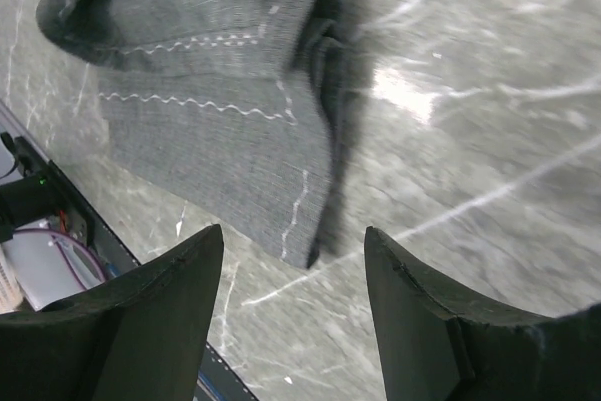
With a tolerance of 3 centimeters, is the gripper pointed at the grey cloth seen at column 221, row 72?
Nope.
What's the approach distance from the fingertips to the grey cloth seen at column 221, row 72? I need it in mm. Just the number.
138
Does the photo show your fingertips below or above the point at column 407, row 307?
Above.
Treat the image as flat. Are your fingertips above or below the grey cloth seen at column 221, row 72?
Below.
